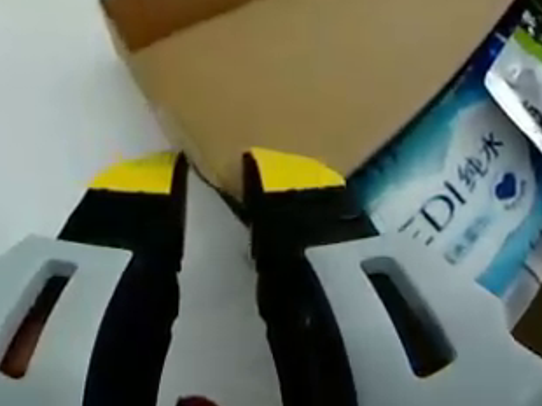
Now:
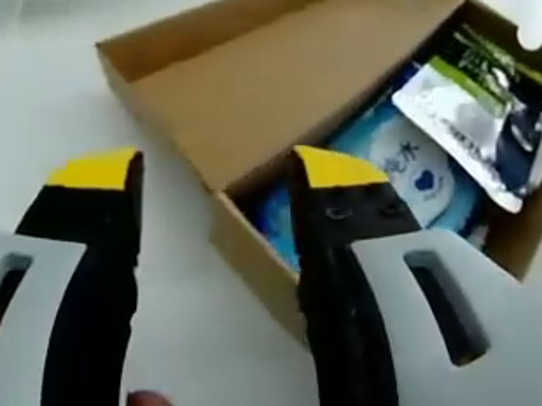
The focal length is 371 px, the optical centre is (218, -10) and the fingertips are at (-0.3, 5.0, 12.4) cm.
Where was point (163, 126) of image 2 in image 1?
[177, 105]
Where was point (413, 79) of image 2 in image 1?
[500, 56]
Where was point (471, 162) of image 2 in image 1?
out of view
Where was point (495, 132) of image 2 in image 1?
out of view
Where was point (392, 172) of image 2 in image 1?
[473, 174]
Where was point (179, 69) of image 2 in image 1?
[202, 30]
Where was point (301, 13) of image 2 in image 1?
out of view
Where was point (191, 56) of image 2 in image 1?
[217, 14]
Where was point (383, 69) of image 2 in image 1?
[465, 40]
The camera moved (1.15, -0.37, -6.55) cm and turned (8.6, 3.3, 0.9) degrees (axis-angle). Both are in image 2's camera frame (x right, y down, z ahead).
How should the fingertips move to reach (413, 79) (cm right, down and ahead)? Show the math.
Same point in image 1: (500, 56)
Lens distortion: too large to triangulate
Depth by eye ~ 22.6 cm
Right of the camera ~ 13.5 cm
Down from the camera ~ 6.2 cm
From the fingertips = (right, down, depth) - fingertips = (13.5, 6.2, 22.6) - (-0.3, 5.0, 12.4) = (13.8, 1.2, 10.2) cm
Would the fingertips close on that exact spot? no
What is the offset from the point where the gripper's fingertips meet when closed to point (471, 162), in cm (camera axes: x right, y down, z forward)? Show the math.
Same point in image 1: out of view, so can't triangulate
Depth by eye ~ 16.6 cm
Right of the camera ~ 15.2 cm
Down from the camera ~ 10.3 cm
From the fingertips = (right, down, depth) - fingertips = (15.2, 10.3, 16.6) - (-0.3, 5.0, 12.4) = (15.5, 5.3, 4.2) cm
Would the fingertips close on that exact spot? no
